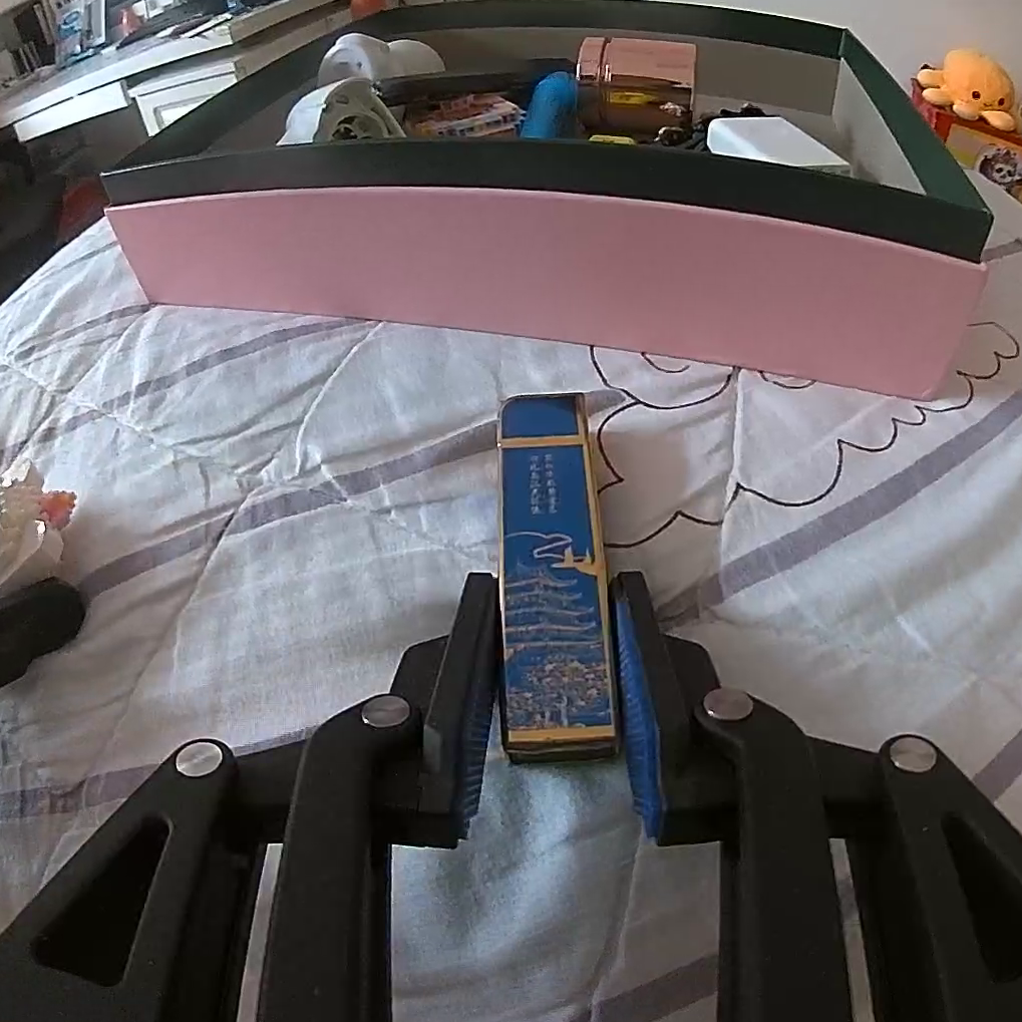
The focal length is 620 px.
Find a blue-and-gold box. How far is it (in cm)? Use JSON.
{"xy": [559, 696], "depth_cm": 9.5}
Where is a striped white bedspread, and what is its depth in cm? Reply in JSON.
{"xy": [1010, 569], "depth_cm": 11.2}
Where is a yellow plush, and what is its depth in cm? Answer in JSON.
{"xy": [971, 84], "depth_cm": 73.4}
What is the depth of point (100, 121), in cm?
150.9
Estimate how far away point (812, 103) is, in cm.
28.7
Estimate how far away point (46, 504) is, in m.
0.12
